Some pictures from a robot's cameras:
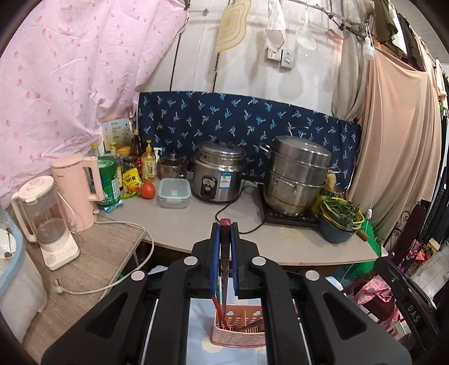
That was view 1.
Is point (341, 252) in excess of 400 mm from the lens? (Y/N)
Y

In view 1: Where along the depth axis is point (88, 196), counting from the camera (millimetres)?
453 mm

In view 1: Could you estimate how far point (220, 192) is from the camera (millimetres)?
788 mm

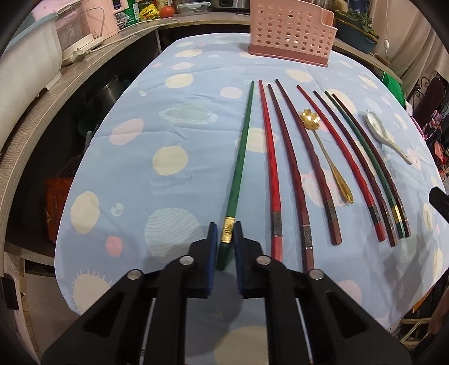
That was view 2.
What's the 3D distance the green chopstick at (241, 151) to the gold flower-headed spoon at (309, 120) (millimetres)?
95 mm

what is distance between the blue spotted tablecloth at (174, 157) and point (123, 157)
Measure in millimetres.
61 mm

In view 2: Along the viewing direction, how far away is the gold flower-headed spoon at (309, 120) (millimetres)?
174 mm

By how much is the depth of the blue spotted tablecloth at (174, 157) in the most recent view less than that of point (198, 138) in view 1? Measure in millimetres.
849 mm

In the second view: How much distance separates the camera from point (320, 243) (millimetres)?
119 mm

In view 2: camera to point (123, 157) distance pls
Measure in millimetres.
163 mm

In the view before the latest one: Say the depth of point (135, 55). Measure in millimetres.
631 mm

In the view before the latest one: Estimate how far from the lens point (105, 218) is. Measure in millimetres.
534 mm

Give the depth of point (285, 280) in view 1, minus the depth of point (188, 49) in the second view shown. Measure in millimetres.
-252 mm

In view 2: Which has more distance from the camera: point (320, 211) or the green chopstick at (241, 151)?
The green chopstick at (241, 151)

